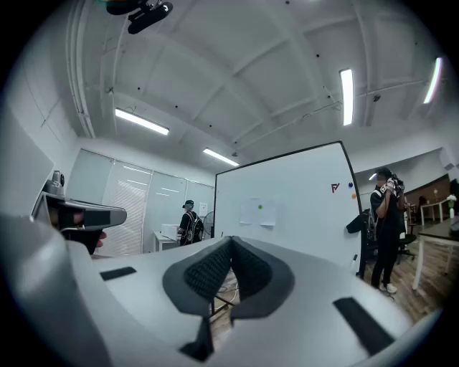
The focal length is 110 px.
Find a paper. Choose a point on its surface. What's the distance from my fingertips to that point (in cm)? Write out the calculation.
Where the fingertips would meet: pixel (224, 234), depth ≈ 10.7 cm
Paper: pixel (257, 211), depth ≈ 85.5 cm
Forward = object depth − fingertip depth = 85.5 − 10.7 = 74.8 cm
Right of the fingertips ≈ 22.0 cm
Down from the fingertips ≈ 17.5 cm
Distance = √(forward² + right² + down²) = √(74.8² + 22.0² + 17.5²) = 79.9 cm
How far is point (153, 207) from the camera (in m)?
2.758
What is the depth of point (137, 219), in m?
2.366
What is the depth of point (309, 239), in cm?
56.9
